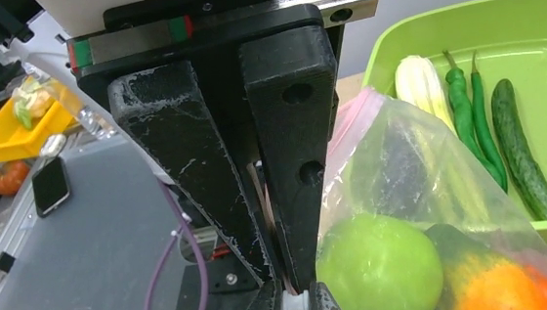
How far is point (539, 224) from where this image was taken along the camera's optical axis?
33.8 centimetres

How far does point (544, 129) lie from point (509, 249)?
0.31 m

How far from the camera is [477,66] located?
0.59 metres

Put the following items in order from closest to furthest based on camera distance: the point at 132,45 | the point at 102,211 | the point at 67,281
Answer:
the point at 132,45 < the point at 67,281 < the point at 102,211

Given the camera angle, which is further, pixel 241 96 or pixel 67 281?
pixel 67 281

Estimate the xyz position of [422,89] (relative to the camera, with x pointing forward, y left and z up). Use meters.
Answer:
(0.563, -0.200, 0.088)

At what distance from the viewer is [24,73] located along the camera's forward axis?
1.62m

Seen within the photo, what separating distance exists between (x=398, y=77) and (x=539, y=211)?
271 millimetres

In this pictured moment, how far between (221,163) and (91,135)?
94.6 centimetres

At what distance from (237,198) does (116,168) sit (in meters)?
0.76

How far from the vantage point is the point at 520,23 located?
0.56 meters

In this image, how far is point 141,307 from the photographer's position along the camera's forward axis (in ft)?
1.88

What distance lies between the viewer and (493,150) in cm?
47.8

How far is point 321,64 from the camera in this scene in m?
0.10

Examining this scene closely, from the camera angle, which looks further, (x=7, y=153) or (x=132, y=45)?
(x=7, y=153)

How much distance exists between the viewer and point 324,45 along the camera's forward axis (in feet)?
0.33

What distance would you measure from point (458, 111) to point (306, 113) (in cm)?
48.7

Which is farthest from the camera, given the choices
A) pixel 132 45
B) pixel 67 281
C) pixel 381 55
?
pixel 67 281

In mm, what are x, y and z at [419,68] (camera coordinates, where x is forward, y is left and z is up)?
(583, -203, 119)

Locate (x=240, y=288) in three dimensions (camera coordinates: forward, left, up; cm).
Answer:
(51.6, 4.0, -16.5)

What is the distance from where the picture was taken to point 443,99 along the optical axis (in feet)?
1.81

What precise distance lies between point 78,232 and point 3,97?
1.08 m

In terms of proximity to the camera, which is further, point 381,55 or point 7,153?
point 7,153
